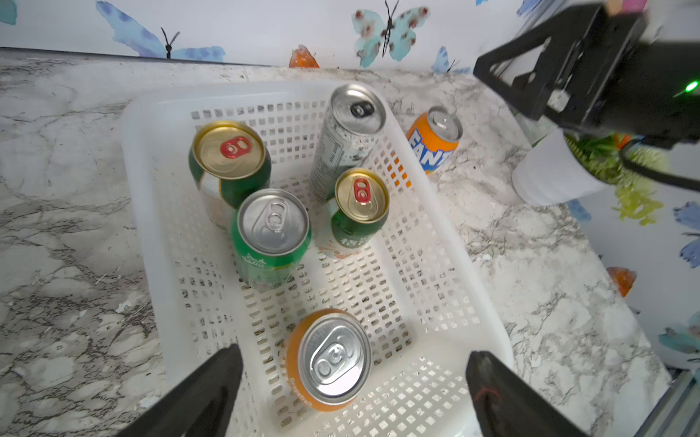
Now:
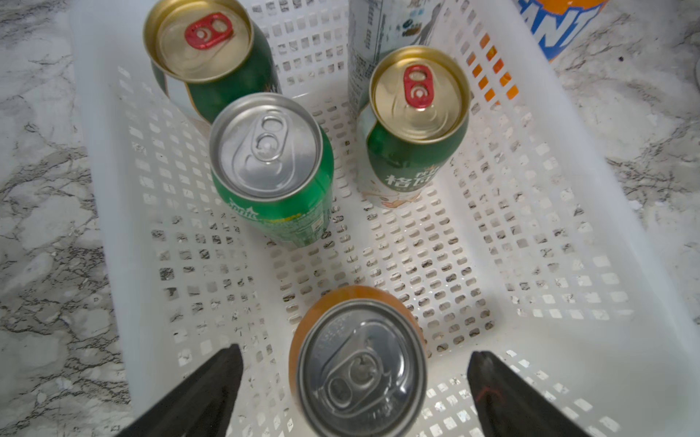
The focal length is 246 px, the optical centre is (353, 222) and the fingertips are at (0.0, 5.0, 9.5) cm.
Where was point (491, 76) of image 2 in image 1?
[400, 180]
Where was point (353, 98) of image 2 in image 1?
[315, 182]
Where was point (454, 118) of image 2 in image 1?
[382, 208]
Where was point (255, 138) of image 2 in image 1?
[267, 215]
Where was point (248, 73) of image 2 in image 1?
[259, 175]
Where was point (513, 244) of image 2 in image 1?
[419, 282]
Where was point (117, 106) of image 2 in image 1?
[154, 184]
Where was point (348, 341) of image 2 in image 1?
[327, 338]
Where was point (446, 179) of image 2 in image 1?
[377, 239]
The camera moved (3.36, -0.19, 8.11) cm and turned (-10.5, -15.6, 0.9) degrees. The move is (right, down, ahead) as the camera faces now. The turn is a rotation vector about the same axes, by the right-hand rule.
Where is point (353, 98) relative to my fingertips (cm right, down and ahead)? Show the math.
In image 1: (315, 182)
Lens distortion: small, but non-square pixels can throw off triangulation
Depth ≈ 20.6 cm
Right of the camera ≈ 0.0 cm
Down from the camera ≈ -9.8 cm
From the fingertips = (right, down, depth) − fingertips = (0.0, -9.8, 20.6) − (0.0, 5.0, 9.5) = (0.0, -14.8, 11.1) cm
Between the fingers? no
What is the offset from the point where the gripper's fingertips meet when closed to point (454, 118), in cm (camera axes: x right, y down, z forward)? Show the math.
In image 1: (382, 208)
Lens distortion: small, but non-square pixels can throw off triangulation
Depth ≈ 13.1 cm
Right of the camera ≈ 5.4 cm
Down from the camera ≈ -5.2 cm
From the fingertips = (right, down, depth) − fingertips = (5.4, -5.2, 13.1) − (0.0, 5.0, 9.5) = (5.4, -10.2, 3.6) cm
Between the fingers? no
